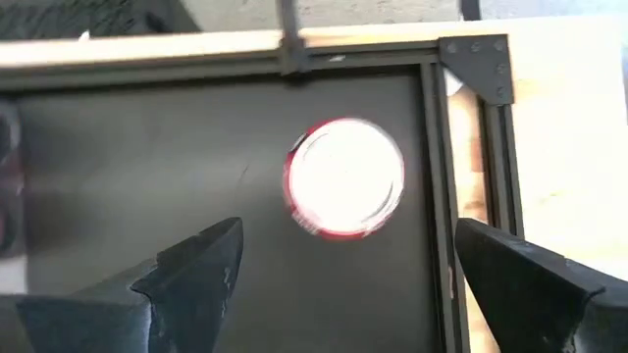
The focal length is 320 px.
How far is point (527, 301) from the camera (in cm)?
7.5
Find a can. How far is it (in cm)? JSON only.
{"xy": [344, 178], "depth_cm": 15.5}
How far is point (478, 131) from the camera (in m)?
0.29
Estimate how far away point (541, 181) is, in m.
0.28
